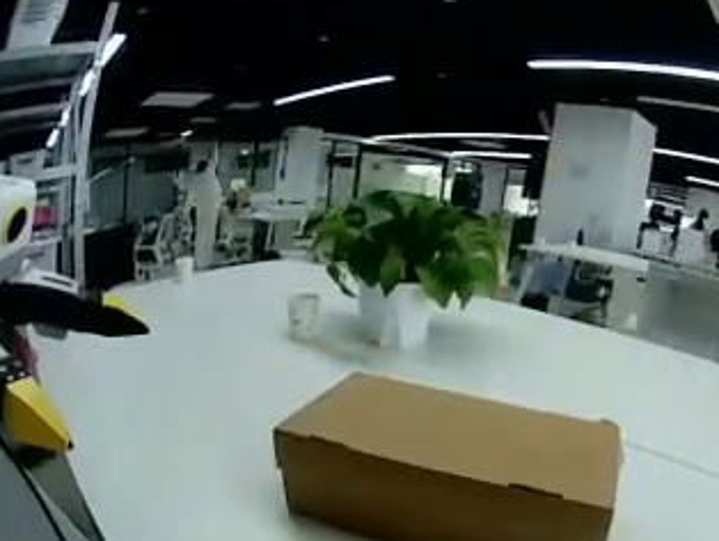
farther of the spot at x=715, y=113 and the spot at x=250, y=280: the spot at x=715, y=113
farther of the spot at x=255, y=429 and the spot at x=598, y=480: the spot at x=255, y=429
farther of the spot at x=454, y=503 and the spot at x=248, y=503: the spot at x=248, y=503
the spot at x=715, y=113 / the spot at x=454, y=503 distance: 5.907 m
